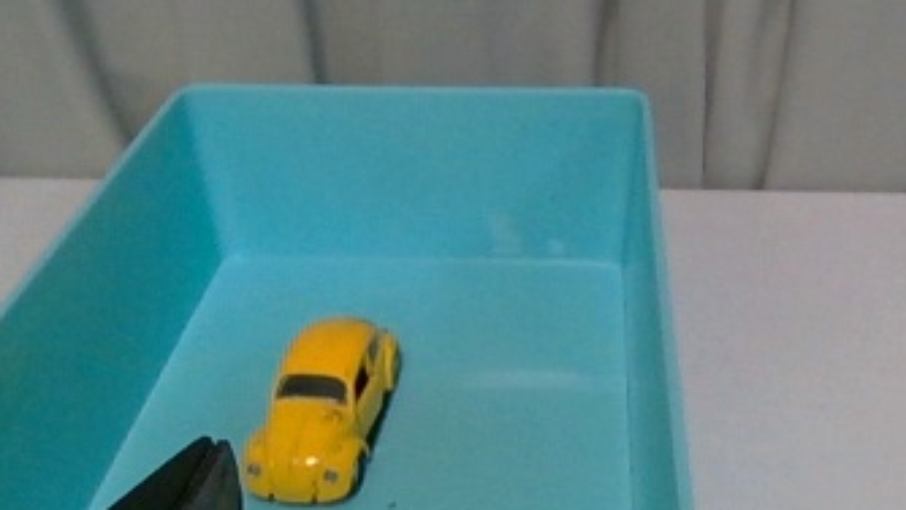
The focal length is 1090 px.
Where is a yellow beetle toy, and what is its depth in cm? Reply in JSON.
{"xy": [324, 405], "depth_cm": 42.1}
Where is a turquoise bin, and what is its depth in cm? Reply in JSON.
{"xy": [655, 337], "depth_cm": 37.2}
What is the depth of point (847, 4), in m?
0.587
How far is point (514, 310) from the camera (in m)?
0.553
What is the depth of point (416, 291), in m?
0.566
